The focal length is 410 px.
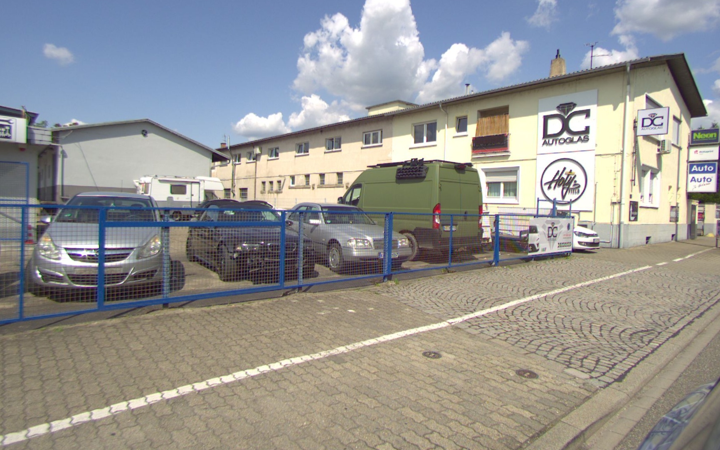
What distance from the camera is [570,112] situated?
18.6 meters

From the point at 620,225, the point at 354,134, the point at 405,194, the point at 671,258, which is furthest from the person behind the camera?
the point at 354,134

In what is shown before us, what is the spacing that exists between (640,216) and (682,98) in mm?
8835

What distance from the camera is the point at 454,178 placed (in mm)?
10601

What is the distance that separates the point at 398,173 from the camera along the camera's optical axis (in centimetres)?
1101

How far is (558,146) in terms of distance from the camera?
62.4ft

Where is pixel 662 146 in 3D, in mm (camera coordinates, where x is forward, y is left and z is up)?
(19775, -14149, 3545)

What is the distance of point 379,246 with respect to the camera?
8520 millimetres

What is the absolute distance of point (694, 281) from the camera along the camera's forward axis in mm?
9350

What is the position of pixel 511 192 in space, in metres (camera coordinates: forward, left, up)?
(21.35, -7.70, 1.61)

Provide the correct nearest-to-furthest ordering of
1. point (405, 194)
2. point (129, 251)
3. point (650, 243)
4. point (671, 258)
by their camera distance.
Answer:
point (129, 251) < point (405, 194) < point (671, 258) < point (650, 243)

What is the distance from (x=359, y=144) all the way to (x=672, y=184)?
1787 cm

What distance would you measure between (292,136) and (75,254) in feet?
102

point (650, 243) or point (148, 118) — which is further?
point (148, 118)

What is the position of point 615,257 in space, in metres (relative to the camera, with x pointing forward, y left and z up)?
(13.41, -8.07, -0.99)

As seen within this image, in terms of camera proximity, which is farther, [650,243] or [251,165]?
[251,165]

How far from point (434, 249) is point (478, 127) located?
13397 millimetres

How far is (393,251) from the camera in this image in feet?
28.4

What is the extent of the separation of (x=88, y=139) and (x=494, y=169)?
89.1ft

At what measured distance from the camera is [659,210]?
65.2 ft

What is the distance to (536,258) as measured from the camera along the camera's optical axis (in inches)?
483

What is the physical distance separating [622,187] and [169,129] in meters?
29.9

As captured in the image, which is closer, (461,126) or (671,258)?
(671,258)
